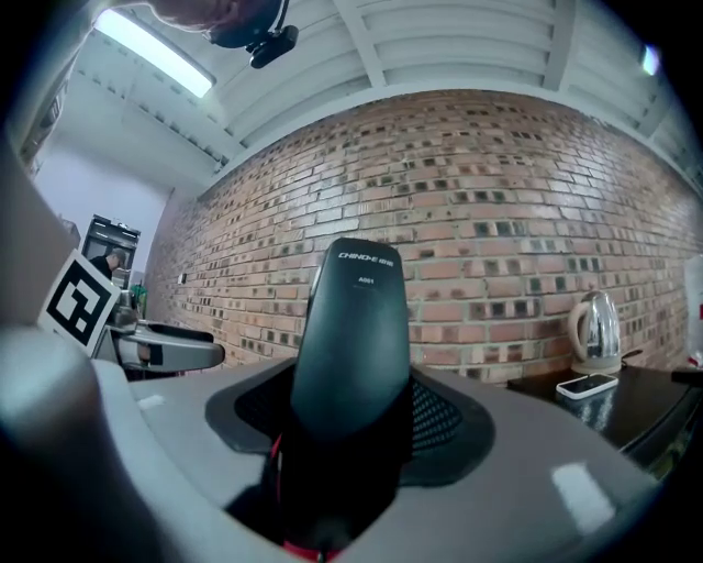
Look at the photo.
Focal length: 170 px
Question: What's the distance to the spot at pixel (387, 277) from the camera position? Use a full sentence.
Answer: The scene depth at the spot at pixel (387, 277) is 101 millimetres.

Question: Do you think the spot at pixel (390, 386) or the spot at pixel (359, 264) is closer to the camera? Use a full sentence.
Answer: Between the spot at pixel (390, 386) and the spot at pixel (359, 264), the one more in the foreground is the spot at pixel (390, 386).

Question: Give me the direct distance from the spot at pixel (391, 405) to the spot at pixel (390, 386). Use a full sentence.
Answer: The distance separating the spot at pixel (391, 405) and the spot at pixel (390, 386) is roughly 10 millimetres.

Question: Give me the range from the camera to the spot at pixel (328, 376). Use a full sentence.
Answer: The camera is separated from the spot at pixel (328, 376) by 76 millimetres.

